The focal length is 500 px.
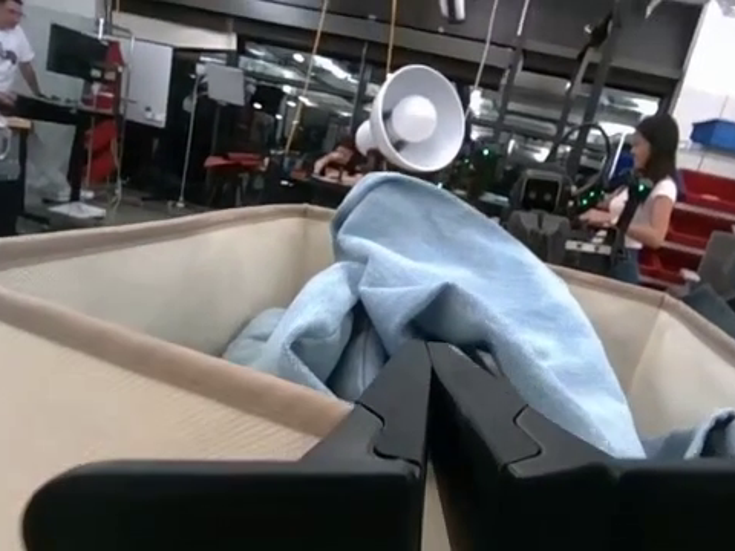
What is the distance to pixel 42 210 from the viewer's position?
3.438 metres

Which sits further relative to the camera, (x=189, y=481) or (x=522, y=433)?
(x=522, y=433)

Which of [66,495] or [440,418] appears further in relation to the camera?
[440,418]

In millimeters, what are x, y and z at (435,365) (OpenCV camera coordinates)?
(13, 17, 91)

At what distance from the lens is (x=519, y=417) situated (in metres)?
0.069

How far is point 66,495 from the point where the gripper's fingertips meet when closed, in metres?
0.082

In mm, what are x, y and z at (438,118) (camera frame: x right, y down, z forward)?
(94, -206, 649)

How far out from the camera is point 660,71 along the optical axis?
389.6 centimetres

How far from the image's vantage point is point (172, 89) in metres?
4.247

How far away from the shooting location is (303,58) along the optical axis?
4499 millimetres

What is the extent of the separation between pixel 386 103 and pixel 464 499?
622mm

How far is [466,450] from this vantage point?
73 millimetres

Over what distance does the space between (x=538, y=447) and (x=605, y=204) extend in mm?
611

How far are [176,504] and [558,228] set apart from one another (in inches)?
22.02

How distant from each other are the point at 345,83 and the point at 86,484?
4.749 meters

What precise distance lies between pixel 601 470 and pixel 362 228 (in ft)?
0.827

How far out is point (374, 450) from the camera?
6.1 cm

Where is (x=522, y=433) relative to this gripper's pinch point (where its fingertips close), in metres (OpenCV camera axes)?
(0.008, 0.001, -0.044)

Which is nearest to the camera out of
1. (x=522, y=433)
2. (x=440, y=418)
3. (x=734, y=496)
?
(x=734, y=496)

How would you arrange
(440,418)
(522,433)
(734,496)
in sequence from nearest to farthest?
(734,496)
(522,433)
(440,418)

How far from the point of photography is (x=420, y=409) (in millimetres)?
73

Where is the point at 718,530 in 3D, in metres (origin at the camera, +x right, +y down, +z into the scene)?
(0.025, 0.018, 0.035)

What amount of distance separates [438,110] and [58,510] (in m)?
0.664

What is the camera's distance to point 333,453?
6.1cm
